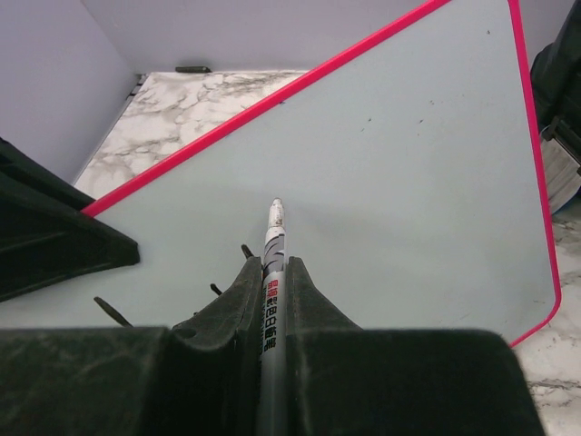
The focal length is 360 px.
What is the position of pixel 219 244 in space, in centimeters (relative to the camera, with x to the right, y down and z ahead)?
(-4.2, 1.4, 20.3)

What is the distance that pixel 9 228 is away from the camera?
0.155 metres

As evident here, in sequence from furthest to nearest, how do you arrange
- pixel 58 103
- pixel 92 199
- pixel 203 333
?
pixel 58 103, pixel 92 199, pixel 203 333

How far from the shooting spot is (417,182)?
0.740 feet

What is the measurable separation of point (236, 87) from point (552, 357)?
594 mm

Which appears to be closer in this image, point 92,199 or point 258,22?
point 92,199

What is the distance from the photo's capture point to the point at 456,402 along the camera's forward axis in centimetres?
3.3

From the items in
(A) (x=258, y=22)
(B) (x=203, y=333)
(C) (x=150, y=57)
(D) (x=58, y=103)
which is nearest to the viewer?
(B) (x=203, y=333)

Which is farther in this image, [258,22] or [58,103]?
[58,103]

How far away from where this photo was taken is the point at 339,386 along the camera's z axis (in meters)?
0.034

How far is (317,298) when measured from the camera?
0.102 metres

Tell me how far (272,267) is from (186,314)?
10.3cm

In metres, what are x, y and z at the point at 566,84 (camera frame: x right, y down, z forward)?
(0.248, -0.122, 0.319)

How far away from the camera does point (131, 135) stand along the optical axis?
2.135 feet

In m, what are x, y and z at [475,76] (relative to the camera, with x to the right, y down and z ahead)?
(0.108, -0.085, 0.209)

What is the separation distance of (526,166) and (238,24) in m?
0.514

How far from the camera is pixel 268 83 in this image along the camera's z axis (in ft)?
2.057

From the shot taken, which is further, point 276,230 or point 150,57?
point 150,57

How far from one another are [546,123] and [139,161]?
576mm

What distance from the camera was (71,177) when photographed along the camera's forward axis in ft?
2.200

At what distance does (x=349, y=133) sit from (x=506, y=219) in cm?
14.9

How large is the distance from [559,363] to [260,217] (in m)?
0.319

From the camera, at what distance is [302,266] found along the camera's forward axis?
133 millimetres
